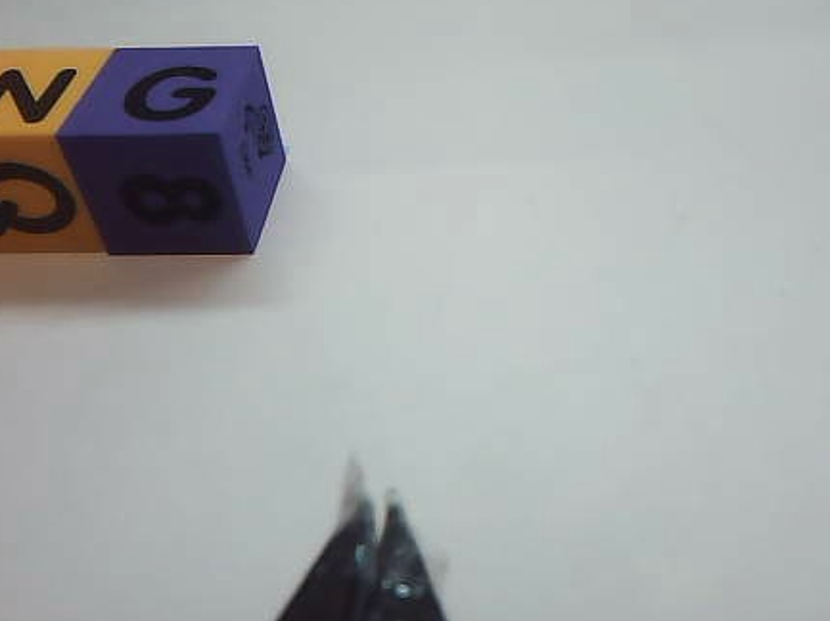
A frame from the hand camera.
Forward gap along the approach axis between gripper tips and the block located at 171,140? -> roughly 17.1cm
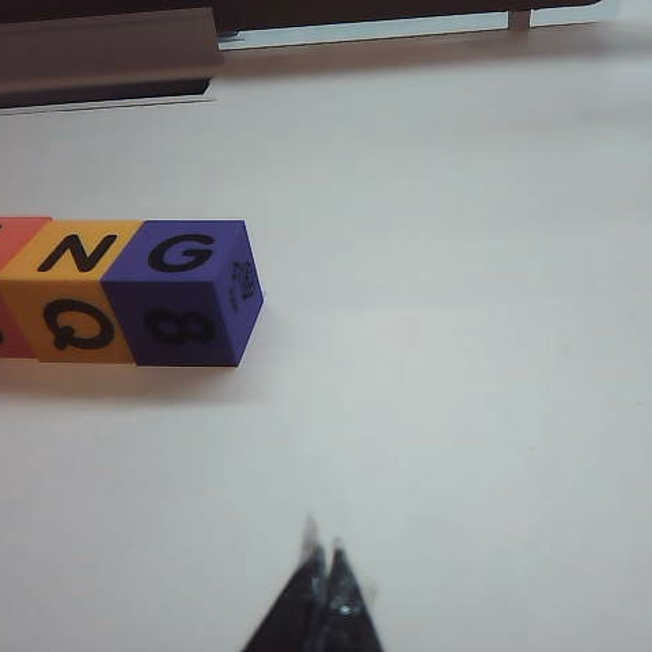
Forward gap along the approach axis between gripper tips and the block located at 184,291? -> roughly 17.1cm
